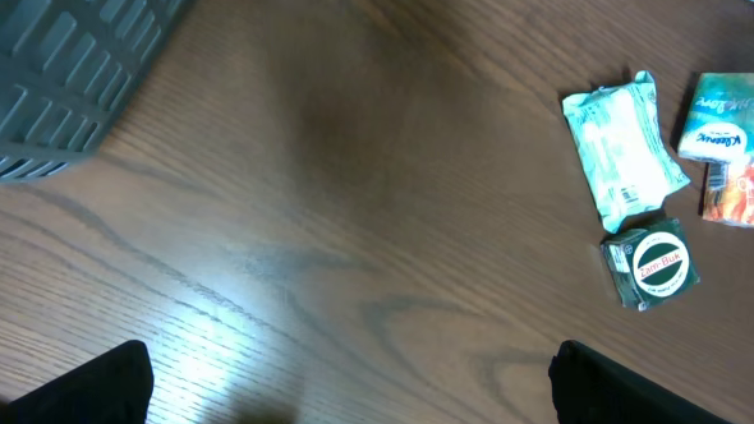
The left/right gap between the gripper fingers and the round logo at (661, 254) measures 27 centimeters to the right.
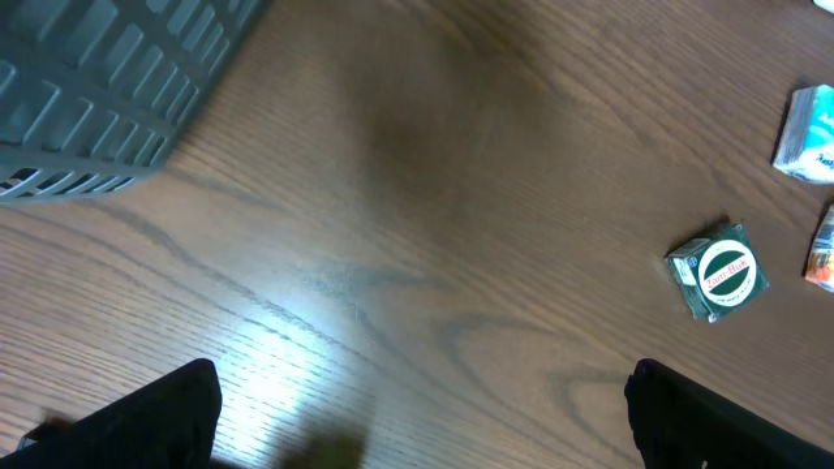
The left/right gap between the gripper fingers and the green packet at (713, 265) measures 25 centimeters to the right.
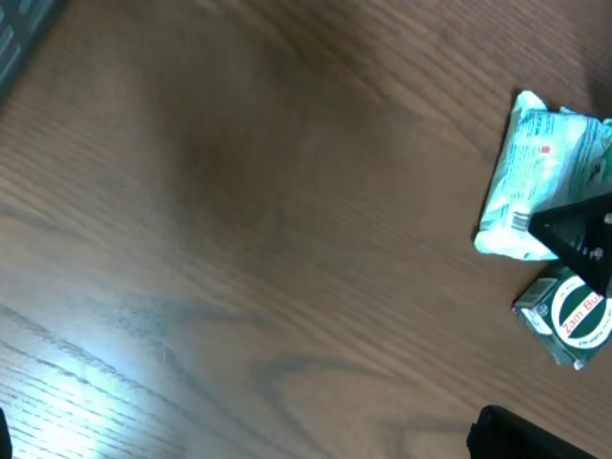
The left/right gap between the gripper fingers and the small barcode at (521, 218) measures 21 centimeters to the right.
